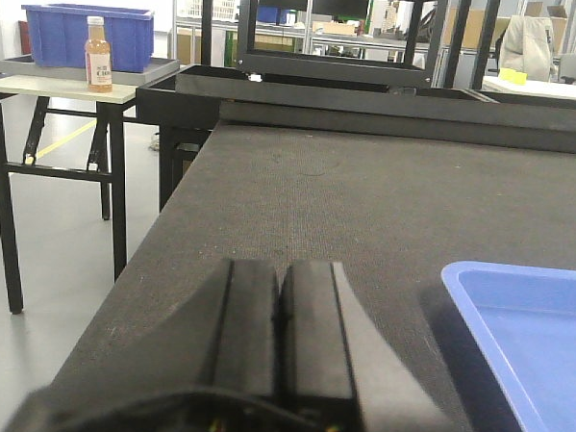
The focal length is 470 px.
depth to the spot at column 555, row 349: 36.8cm
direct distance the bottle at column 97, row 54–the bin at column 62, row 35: 18.7cm
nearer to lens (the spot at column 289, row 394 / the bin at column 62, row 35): The spot at column 289, row 394
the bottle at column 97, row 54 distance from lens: 115.3cm
